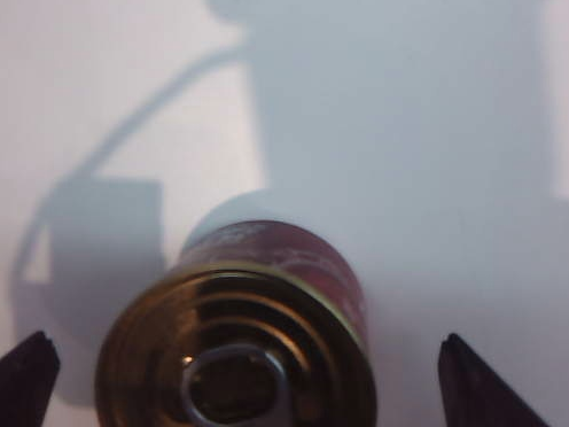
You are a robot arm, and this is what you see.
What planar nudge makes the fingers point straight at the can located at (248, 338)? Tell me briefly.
The offset is 0.000m to the left and 0.002m up.
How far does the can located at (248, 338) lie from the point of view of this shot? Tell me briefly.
I'd estimate 0.096m.
